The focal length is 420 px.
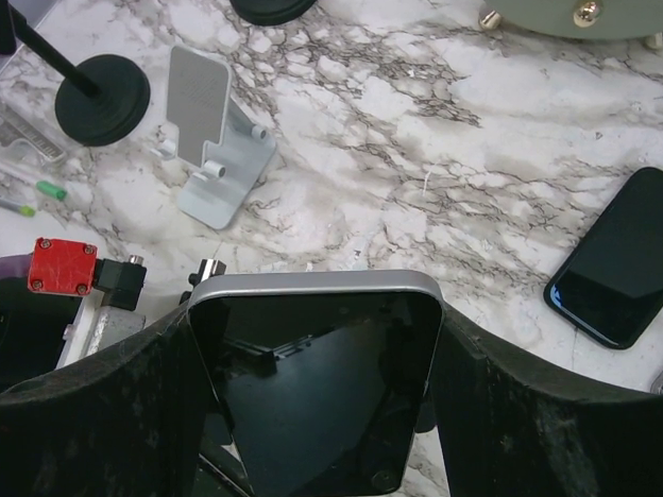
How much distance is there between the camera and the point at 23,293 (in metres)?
0.186

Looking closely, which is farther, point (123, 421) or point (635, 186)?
point (635, 186)

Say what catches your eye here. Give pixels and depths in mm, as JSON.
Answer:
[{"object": "phone", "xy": [311, 377], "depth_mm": 130}]

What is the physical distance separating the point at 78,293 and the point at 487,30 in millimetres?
442

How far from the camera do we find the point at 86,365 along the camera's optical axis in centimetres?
8.6

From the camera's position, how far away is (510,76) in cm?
40.4

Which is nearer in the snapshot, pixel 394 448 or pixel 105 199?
pixel 394 448

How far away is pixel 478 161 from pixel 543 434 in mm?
362

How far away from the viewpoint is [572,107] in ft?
1.263

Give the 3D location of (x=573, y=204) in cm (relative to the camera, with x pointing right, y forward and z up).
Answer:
(21.3, 36.3, 3.9)

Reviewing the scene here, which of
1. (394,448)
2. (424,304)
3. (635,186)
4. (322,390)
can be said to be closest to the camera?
(424,304)

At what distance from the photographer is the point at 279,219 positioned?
408 mm

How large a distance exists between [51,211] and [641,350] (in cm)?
58.5

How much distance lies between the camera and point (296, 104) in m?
0.438

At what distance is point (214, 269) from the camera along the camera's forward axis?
204mm

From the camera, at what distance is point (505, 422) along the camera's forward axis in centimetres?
7.3

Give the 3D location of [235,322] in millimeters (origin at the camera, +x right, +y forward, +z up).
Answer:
(-26, 113, -20)
